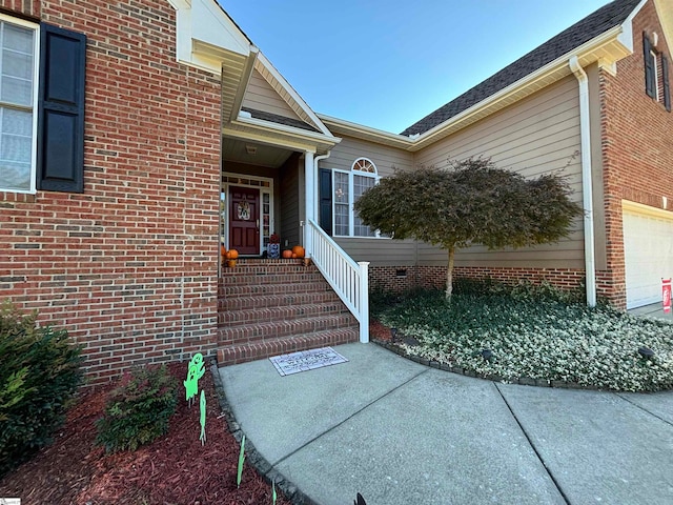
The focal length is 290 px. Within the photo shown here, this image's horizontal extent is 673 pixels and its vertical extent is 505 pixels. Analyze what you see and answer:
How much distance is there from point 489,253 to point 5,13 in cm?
831

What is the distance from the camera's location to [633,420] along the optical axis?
2.44 m

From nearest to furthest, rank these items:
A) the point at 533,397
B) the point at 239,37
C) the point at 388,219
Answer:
1. the point at 533,397
2. the point at 239,37
3. the point at 388,219

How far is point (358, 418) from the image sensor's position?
8.02ft

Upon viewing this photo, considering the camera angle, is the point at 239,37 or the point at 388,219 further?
the point at 388,219

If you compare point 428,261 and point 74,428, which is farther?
point 428,261

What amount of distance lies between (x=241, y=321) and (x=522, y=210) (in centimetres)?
463

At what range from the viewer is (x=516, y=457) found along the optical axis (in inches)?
78.1

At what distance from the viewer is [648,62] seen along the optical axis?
6.48 meters

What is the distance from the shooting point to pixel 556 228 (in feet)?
16.0

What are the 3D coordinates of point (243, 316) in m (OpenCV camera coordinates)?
(-1.35, 0.93, 4.19)

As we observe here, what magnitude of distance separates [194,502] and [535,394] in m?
3.11

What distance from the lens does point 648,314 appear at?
553cm

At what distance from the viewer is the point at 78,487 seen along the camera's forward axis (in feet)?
5.53

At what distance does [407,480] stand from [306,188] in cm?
547

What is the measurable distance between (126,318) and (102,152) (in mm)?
1815

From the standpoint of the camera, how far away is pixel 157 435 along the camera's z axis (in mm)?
2066

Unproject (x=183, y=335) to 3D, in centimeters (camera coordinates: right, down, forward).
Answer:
(-180, 97, 338)

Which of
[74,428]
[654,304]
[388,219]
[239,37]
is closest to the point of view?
[74,428]

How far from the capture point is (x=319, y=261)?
5.91m

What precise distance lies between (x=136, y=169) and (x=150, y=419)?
260 cm

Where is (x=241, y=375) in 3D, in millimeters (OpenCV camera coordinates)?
(-1069, 1377, 3238)

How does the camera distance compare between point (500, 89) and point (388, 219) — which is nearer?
point (388, 219)
